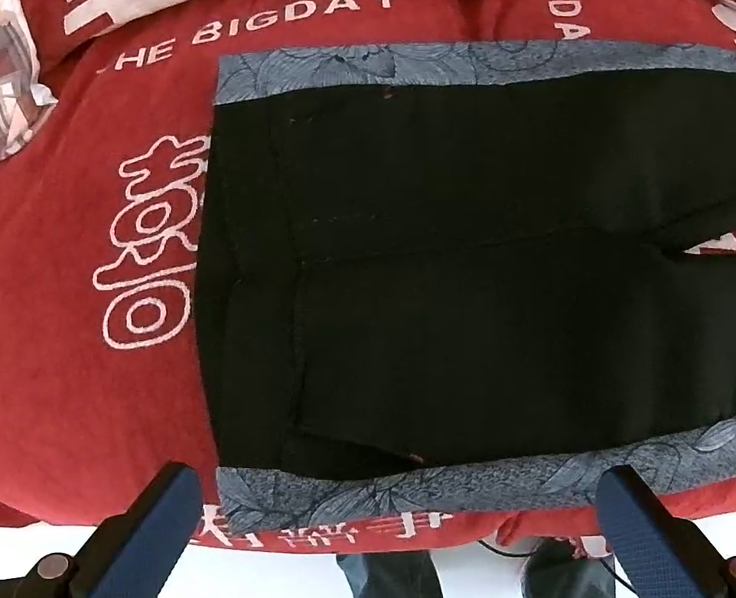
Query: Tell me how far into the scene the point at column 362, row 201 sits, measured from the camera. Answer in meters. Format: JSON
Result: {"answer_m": 0.31}
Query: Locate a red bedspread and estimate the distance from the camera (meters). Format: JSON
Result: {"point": [33, 343], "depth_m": 0.34}
